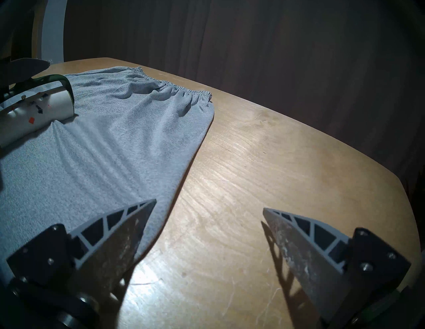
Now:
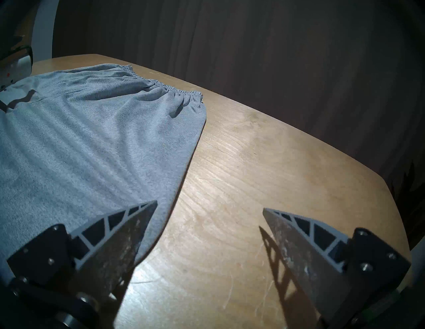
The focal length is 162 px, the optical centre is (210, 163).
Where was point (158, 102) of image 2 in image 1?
[168, 102]
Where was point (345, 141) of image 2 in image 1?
[361, 140]
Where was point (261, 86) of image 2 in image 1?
[273, 84]
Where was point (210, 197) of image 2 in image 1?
[215, 198]
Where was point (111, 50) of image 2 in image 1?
[123, 53]
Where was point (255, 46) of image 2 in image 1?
[266, 44]
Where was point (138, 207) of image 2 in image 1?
[137, 206]
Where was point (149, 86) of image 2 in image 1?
[160, 87]
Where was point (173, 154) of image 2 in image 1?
[178, 153]
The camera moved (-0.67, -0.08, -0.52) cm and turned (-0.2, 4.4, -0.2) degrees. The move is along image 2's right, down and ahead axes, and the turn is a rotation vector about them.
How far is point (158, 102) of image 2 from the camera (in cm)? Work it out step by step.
Same point in image 1: (168, 102)
Lens distortion: small
With the camera's turn undone = (168, 102) rotated by (0.2, -4.4, 0.2) degrees = (155, 100)
Shift in x = 155 - 158 = -3 px, too small to triangulate
Estimated depth ≈ 27.4 cm
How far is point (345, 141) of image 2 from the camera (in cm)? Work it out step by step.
Same point in image 1: (361, 140)
Lens distortion: too large to triangulate
Estimated depth ≈ 80.4 cm
